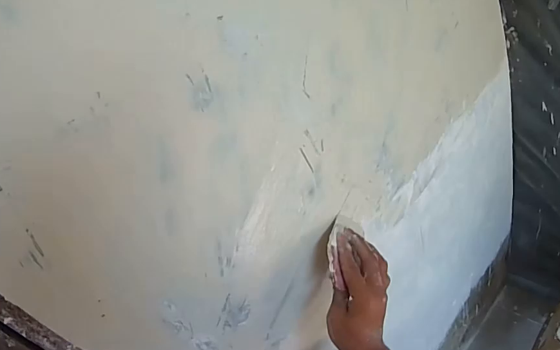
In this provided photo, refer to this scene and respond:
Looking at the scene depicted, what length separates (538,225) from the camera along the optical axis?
104.3cm

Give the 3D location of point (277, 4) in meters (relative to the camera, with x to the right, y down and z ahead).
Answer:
(-0.002, -0.164, 0.358)

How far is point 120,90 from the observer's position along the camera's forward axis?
0.942 feet

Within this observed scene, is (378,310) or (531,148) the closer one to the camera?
(378,310)

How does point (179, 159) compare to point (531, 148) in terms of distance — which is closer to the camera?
point (179, 159)

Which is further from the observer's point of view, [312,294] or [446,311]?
[446,311]

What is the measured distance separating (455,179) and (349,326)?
1.347ft

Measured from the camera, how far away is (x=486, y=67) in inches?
26.62

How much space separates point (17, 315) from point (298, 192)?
12.85 inches

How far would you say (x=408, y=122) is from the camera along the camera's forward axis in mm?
549

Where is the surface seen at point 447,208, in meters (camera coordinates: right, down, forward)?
(0.325, 0.065, 0.721)

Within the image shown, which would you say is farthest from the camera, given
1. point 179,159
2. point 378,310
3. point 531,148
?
point 531,148

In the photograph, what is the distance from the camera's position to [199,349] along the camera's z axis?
0.416 m

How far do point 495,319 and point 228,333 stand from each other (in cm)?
129.7

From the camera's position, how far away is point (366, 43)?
17.72 inches

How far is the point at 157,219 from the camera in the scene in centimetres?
34.0

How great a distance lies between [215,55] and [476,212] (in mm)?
751

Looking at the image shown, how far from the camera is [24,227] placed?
26.2 centimetres

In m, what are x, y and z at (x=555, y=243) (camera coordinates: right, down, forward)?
(0.885, 0.218, 1.033)

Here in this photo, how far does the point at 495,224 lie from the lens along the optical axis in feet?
3.265

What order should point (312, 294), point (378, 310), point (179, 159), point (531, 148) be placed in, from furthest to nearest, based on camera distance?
point (531, 148) > point (312, 294) > point (378, 310) > point (179, 159)

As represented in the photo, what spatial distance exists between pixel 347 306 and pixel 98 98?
0.355m

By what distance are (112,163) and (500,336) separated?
1.502 m
